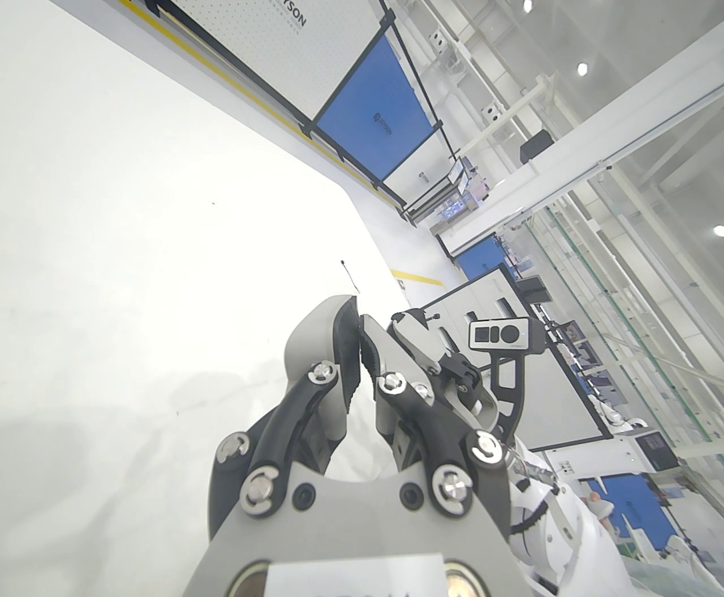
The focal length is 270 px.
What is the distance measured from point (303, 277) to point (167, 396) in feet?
0.778

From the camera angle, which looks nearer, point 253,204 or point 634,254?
point 253,204

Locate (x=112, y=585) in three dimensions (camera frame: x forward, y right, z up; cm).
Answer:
(12.4, -13.0, -14.4)

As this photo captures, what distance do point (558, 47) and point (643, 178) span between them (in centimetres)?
186.8

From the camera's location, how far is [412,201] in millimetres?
3995

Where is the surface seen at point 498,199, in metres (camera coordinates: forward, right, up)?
(3.366, 1.877, 1.517)

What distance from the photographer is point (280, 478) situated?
0.064m

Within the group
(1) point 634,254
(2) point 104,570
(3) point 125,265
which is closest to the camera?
(2) point 104,570

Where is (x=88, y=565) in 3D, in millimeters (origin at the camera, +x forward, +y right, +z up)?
(122, -140, -131)

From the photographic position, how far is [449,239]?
12.935 feet

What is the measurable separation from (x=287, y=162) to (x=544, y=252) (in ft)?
15.713

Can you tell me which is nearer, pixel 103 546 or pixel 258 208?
pixel 103 546

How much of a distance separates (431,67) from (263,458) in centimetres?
527.2

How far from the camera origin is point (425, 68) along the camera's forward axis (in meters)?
3.653

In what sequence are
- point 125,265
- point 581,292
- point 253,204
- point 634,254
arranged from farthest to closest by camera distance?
point 581,292, point 634,254, point 253,204, point 125,265

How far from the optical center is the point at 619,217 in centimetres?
325.7

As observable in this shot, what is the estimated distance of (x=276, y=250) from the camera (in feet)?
1.200

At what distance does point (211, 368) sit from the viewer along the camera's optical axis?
223mm

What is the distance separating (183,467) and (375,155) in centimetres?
320.1

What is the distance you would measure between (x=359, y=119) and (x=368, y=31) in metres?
0.620

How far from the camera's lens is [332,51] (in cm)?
177.0

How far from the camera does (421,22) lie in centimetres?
343.2

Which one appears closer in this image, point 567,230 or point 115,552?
point 115,552
